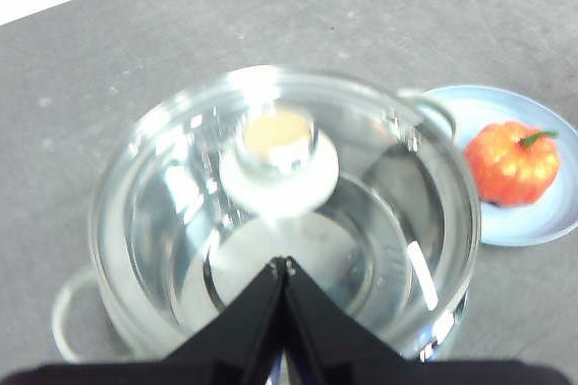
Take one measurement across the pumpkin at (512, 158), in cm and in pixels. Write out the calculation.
Actual size ≈ 7.7 cm
Endpoints: (500, 123), (530, 204)
Size in pixels = √((530 - 500)² + (204 - 123)²) = 86 px
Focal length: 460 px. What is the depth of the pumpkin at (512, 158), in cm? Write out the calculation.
Depth = focal length · actual size / size in pixels = 460 · 7.7 / 86 = 41.2 cm
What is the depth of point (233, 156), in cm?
27.0
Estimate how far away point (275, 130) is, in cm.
25.3
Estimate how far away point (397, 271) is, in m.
0.342
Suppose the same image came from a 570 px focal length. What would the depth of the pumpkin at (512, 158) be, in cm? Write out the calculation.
Depth = focal length · actual size / size in pixels = 570 · 7.7 / 86 = 51.0 cm
